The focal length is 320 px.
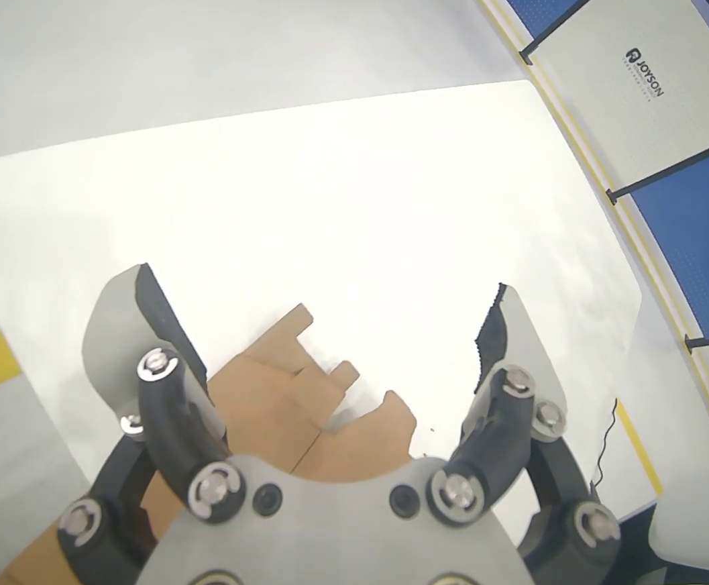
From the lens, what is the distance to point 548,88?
2.677 meters

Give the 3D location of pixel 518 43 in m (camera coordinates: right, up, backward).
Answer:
(1.444, 2.165, -2.636)

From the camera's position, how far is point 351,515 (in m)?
0.054

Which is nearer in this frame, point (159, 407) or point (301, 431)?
point (159, 407)

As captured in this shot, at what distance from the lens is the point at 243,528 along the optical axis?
0.171 ft

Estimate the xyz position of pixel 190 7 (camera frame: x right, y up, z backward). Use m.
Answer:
(-0.577, 1.007, -1.002)

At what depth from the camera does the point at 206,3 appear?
1.043m

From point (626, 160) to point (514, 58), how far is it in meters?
1.250

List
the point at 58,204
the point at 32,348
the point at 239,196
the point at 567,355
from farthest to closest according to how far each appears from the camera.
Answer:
the point at 567,355 → the point at 239,196 → the point at 58,204 → the point at 32,348

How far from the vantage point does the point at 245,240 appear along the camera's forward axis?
0.250 m

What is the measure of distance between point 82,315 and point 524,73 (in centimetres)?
337.0

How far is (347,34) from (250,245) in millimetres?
1677

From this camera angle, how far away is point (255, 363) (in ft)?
0.728

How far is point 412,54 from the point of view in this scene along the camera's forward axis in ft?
5.545

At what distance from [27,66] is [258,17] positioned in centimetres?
83.6

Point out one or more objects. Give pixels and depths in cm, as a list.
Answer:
- flat carton (278, 384): 22.0 cm

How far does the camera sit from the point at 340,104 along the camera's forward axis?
1.145 feet

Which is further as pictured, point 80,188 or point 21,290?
point 80,188
